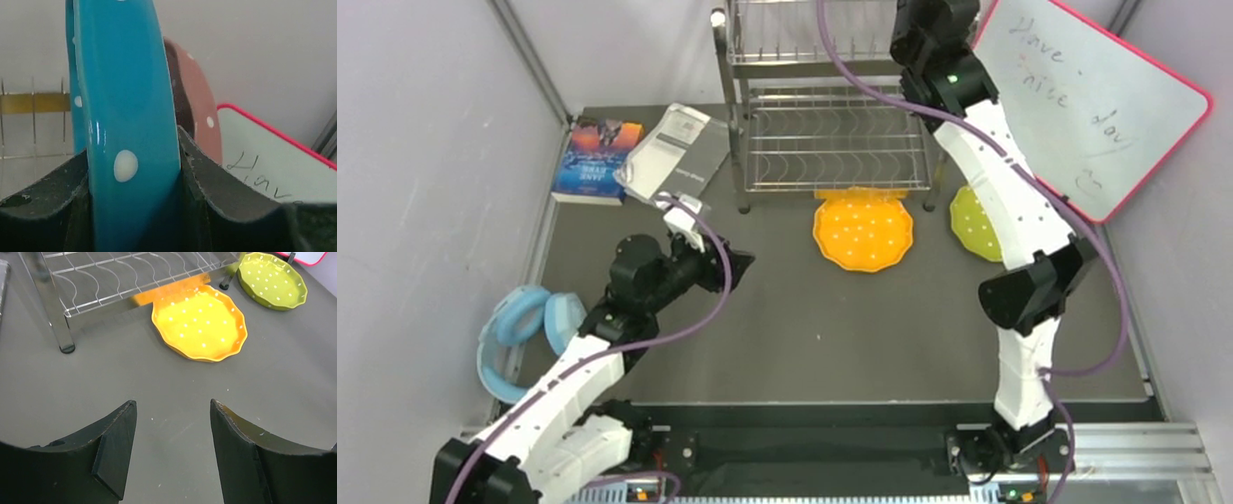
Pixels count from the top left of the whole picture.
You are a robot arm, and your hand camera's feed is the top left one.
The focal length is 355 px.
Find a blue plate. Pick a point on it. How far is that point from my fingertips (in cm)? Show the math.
Where the fingertips would meet: at (142, 130), depth: about 14.9 cm
Blue plate: at (120, 62), depth: about 10.1 cm
Ahead = object depth - fingertip depth = 10.1 - 14.9 = -4.8 cm
Right of the fingertips: about -0.5 cm
Down from the fingertips: about -2.6 cm
Total distance = sqrt(ahead^2 + right^2 + down^2) = sqrt((-4.8)^2 + (-0.5)^2 + (-2.6)^2) = 5.5 cm
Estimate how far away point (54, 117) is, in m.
0.452
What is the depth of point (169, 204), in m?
0.095
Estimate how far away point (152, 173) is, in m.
0.094
